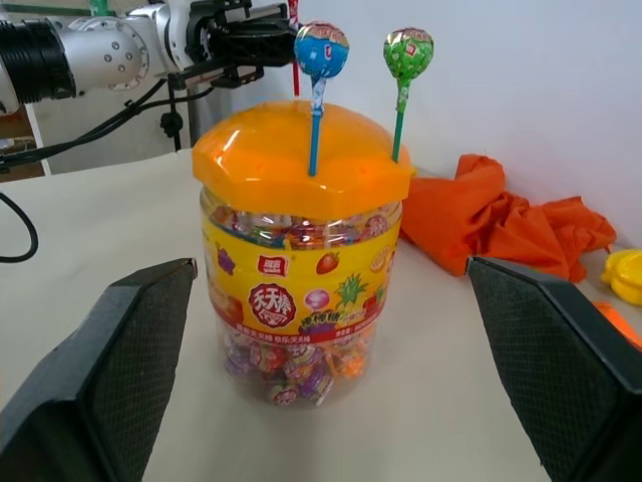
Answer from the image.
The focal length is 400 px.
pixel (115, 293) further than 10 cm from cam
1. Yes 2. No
2
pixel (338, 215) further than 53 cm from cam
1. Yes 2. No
2
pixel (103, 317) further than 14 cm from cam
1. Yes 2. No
2
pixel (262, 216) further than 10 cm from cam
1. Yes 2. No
1
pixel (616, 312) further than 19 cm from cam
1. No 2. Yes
2
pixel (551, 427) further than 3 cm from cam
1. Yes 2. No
1
